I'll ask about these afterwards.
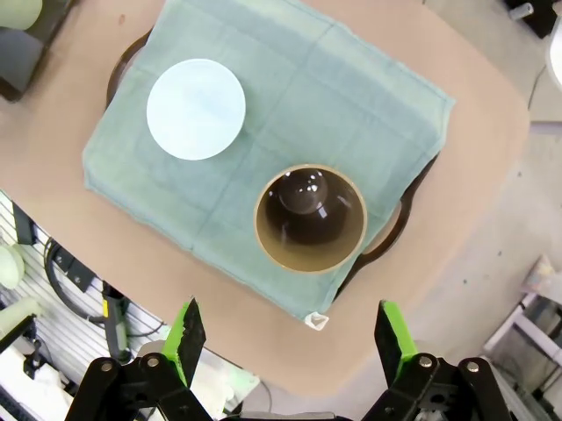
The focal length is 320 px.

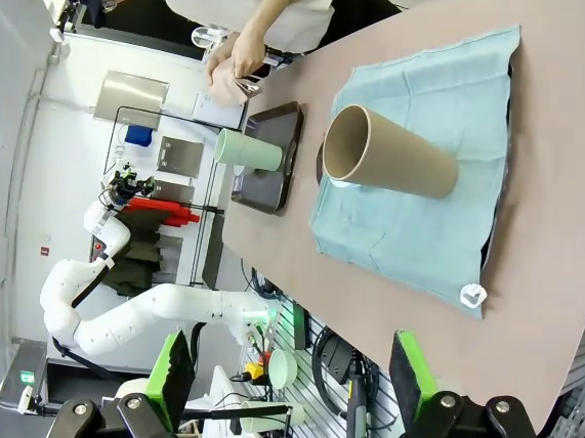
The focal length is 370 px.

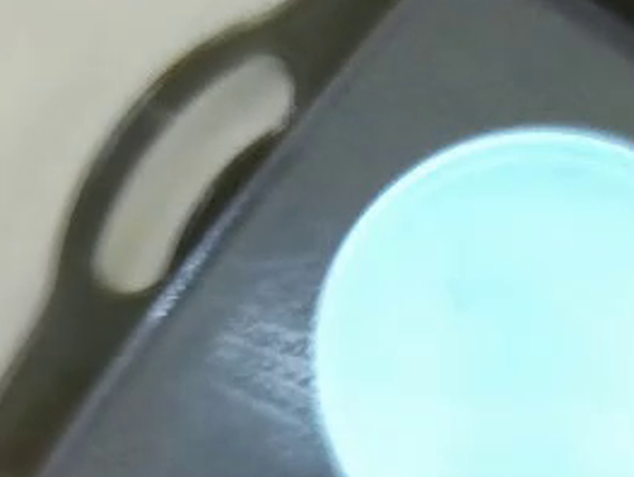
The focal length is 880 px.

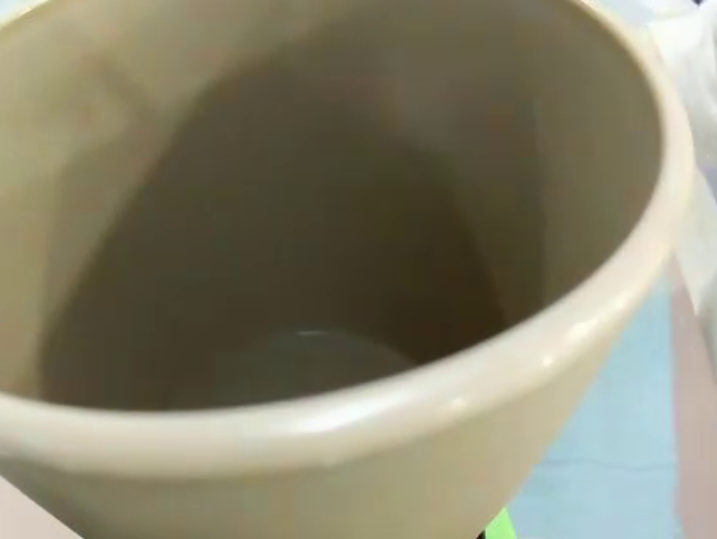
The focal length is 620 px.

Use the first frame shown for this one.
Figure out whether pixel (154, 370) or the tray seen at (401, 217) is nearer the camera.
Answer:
pixel (154, 370)
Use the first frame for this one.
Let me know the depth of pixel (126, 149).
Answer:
37.4 centimeters
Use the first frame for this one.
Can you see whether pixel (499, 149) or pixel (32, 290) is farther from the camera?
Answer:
pixel (32, 290)
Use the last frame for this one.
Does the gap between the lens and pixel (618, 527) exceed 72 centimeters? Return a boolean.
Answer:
false
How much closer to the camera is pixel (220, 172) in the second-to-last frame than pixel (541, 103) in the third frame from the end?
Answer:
7.9 centimeters
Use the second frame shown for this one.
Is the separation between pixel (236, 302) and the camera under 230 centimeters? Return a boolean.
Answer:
true
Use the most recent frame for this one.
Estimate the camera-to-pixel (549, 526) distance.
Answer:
37.2 centimeters
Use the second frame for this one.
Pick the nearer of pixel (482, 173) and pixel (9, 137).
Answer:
pixel (482, 173)
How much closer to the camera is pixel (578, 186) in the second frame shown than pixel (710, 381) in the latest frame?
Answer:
16.9 centimeters
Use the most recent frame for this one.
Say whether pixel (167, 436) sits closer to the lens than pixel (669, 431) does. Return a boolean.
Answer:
true
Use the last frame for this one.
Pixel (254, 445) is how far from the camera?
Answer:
4.2 centimeters
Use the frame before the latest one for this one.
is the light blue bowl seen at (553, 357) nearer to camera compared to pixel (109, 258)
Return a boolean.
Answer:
true
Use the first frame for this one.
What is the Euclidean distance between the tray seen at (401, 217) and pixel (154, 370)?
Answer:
34.8 centimeters
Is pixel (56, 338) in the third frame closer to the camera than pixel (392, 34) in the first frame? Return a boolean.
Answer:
true
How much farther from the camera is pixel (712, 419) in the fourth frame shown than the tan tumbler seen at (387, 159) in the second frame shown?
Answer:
6.8 centimeters
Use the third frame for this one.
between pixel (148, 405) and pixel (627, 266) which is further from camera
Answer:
pixel (148, 405)
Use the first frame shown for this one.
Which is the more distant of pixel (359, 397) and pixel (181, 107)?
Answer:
pixel (359, 397)
